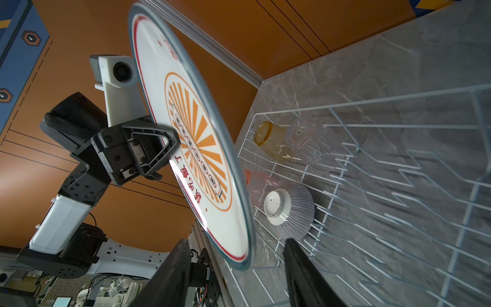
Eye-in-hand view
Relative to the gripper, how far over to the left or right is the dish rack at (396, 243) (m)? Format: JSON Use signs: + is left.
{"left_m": -0.220}
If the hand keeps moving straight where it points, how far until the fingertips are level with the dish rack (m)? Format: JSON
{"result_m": 0.094}
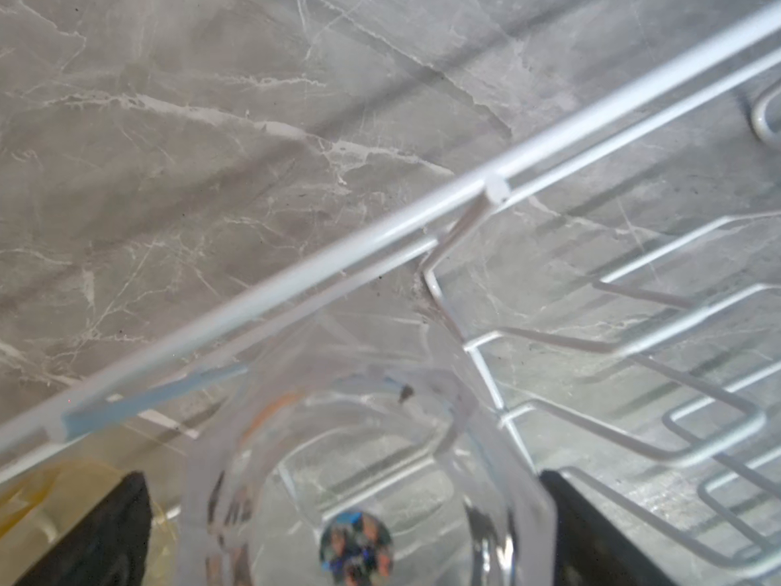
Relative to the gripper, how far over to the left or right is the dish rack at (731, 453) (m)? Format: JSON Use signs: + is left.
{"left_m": -0.159}
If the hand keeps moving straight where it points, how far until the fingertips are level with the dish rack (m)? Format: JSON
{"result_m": 0.062}
